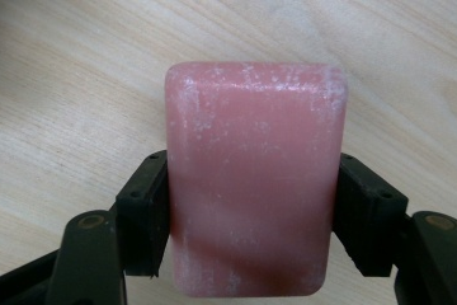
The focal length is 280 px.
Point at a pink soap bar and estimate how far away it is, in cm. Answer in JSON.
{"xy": [255, 112], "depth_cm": 7.5}
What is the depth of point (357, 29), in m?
0.117
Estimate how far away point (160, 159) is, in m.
0.094
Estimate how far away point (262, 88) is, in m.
0.073
